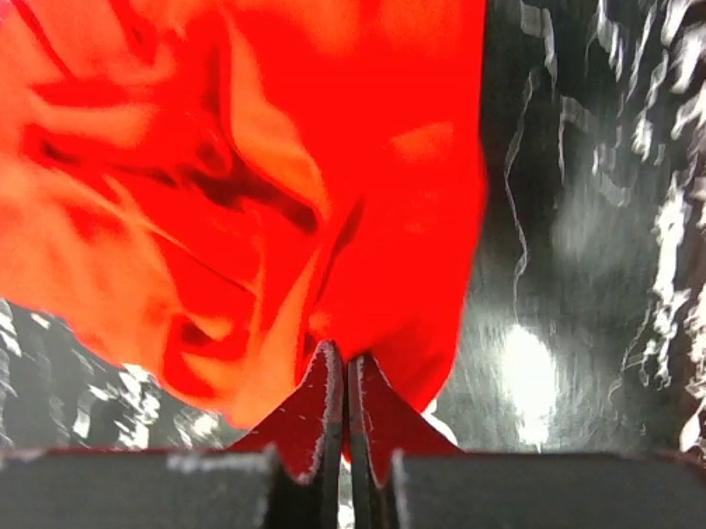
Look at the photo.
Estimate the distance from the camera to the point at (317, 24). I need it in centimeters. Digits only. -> 22.6
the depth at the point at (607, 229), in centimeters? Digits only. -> 23.7
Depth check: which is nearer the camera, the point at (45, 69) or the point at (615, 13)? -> point at (615, 13)
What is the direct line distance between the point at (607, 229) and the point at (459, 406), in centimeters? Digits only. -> 11.0
